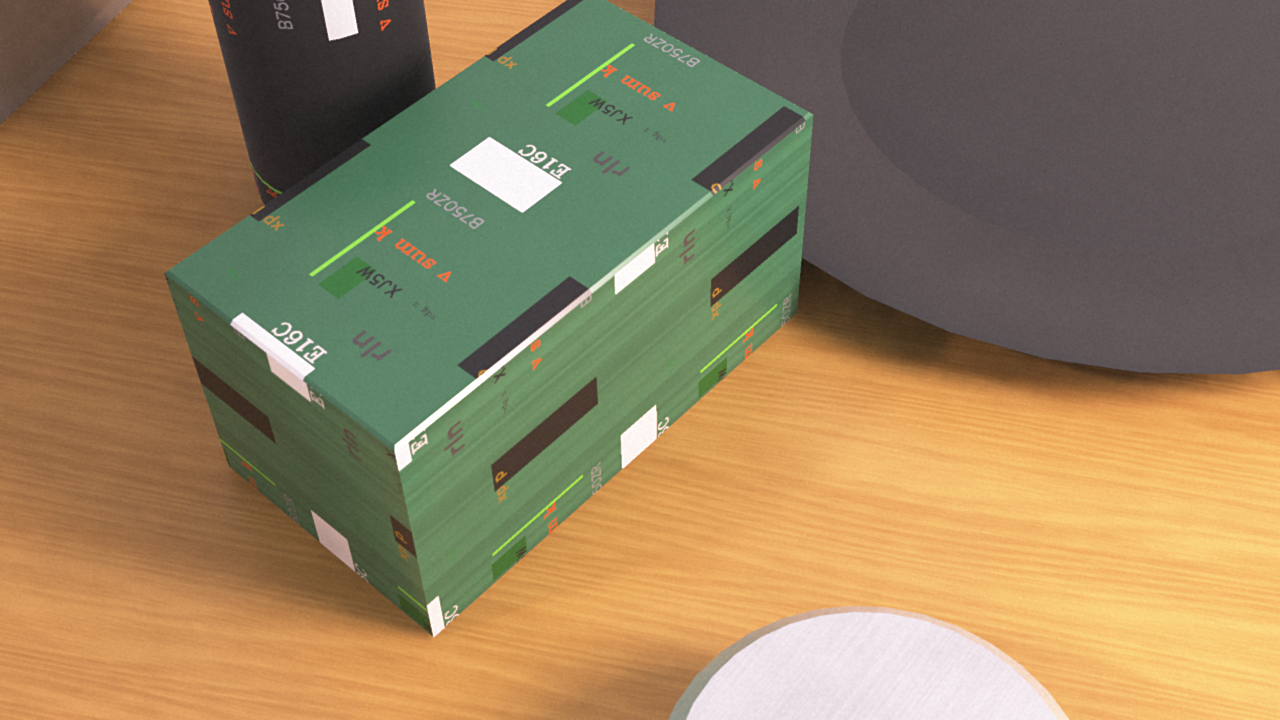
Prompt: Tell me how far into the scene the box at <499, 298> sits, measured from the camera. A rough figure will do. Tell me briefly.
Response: Looks like 35 cm.

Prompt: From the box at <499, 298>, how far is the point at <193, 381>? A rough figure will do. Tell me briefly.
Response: 12 cm

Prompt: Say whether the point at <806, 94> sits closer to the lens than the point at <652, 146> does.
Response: nope

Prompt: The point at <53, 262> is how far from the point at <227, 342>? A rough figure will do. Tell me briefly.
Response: Around 13 cm.

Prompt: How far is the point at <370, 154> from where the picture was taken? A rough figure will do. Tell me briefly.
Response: About 38 cm from the camera.

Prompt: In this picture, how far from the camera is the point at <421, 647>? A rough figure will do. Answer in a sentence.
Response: The depth is 37 cm.

